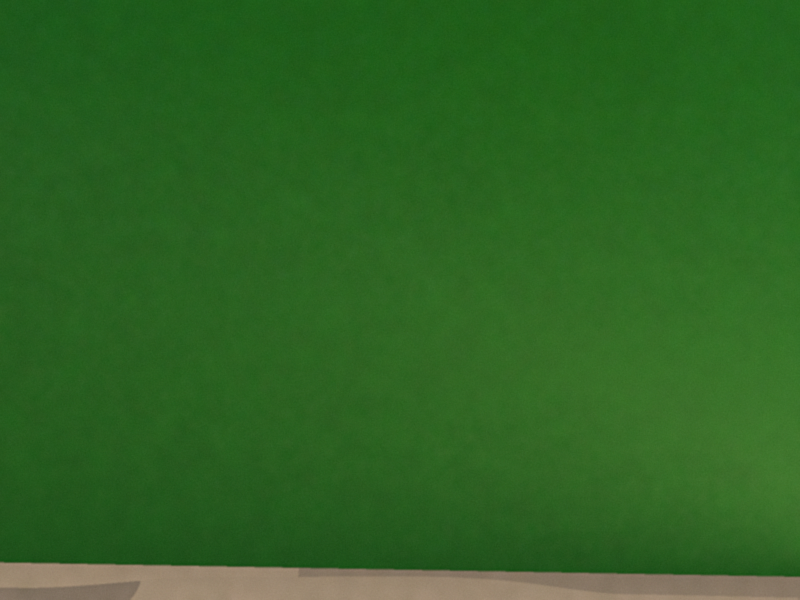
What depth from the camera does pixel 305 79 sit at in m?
0.437

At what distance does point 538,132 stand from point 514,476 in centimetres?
7.0

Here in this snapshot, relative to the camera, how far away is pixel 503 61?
17.14 inches

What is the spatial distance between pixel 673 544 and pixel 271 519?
0.081 metres

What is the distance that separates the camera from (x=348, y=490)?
46.0 centimetres

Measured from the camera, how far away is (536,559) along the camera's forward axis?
1.522 feet

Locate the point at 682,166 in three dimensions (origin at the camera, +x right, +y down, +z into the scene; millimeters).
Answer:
(54, -26, 441)

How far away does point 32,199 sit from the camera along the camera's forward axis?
0.444m

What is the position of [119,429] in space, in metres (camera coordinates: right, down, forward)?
(-0.056, 0.026, 0.457)

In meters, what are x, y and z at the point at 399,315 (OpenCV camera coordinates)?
(0.000, 0.003, 0.450)

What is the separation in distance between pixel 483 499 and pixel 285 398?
4.5 cm

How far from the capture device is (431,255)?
0.446 m

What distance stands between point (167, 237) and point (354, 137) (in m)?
0.042

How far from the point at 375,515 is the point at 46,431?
0.068 metres

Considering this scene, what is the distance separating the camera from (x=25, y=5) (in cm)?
43.3

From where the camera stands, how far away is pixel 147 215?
44.4cm

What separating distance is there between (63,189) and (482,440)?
0.096 m

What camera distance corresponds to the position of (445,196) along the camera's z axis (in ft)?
1.453
